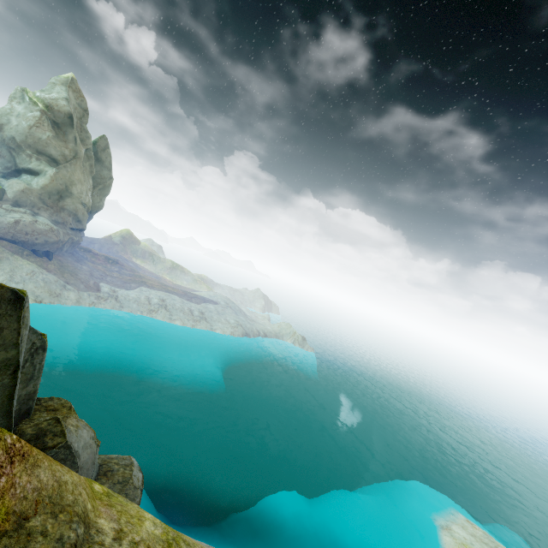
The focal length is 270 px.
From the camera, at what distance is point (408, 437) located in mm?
61250

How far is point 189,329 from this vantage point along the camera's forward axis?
46.8m

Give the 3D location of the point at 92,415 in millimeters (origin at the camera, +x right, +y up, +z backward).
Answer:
(-20430, -15912, -30766)

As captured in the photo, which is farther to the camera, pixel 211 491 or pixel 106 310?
pixel 106 310

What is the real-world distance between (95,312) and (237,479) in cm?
2899

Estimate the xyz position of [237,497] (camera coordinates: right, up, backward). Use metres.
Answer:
(-3.95, -24.30, -29.73)

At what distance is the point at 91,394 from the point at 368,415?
58.8 m

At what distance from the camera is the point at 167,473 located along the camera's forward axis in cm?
2958

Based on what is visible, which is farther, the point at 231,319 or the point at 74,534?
the point at 231,319

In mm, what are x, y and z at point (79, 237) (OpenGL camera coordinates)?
(-33147, 6192, -46625)

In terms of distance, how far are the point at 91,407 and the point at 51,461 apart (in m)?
31.8

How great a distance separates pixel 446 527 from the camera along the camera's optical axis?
21781 mm

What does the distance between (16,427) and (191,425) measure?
94.0ft

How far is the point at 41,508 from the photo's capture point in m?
5.17

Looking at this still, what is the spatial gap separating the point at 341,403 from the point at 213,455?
136ft

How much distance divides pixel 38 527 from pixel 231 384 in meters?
45.8

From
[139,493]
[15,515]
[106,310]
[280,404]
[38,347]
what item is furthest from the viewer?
[280,404]

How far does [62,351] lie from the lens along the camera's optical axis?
30703 mm

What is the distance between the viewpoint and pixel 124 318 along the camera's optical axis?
41.8 meters

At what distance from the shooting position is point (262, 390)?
54.5 m

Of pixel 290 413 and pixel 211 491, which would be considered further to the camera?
pixel 290 413

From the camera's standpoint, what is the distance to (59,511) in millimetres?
5348

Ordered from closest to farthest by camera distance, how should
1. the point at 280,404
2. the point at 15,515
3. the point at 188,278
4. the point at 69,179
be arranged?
the point at 15,515 < the point at 69,179 < the point at 280,404 < the point at 188,278
